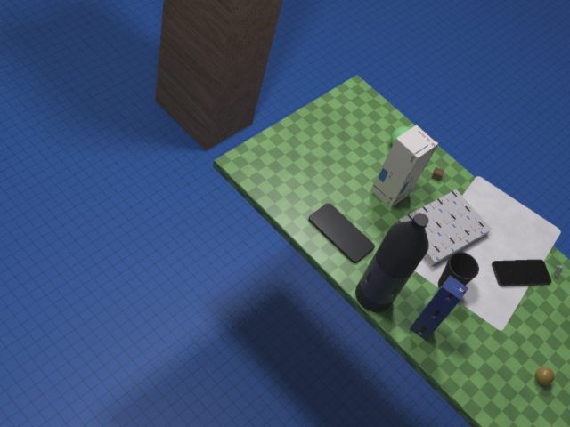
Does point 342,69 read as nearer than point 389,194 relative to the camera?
No

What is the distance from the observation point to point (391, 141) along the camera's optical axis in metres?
1.935

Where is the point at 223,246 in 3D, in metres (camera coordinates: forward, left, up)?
(2.715, 0.224, -0.121)

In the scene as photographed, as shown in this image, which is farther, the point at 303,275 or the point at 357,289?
the point at 303,275

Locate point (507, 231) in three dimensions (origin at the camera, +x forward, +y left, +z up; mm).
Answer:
(1873, -555, -46)

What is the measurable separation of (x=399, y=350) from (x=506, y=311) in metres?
0.288

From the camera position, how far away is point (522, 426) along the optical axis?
158.2cm

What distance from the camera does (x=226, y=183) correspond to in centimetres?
287.7

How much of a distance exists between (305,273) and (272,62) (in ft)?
3.476

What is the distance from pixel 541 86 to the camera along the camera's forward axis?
11.691 feet

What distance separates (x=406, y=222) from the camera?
1475mm

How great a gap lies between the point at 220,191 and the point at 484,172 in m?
1.145

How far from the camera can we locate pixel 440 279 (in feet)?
5.655

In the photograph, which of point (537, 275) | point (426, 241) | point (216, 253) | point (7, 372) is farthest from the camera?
point (216, 253)

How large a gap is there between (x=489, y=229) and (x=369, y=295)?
40.5 cm

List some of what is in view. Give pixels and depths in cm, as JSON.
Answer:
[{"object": "phone", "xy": [341, 232], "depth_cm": 176.1}, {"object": "cup", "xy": [460, 267], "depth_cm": 172.3}]

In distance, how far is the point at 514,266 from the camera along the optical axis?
1806mm

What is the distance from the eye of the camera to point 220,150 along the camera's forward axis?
2961mm
